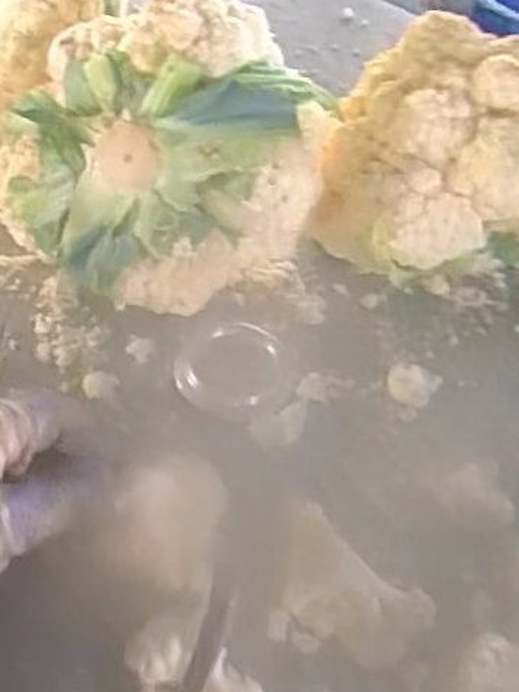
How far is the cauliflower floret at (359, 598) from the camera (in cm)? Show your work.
Edge pixels: (281, 569), (435, 612)
True size ≈ 6.7 cm
Size in the image = √((435 - 281)² + (612 - 569)²) = 160 px
Focal length ≈ 820 px
Distance = focal length × true size / size in the image = 820 × 6.7 / 160 = 34.3 cm
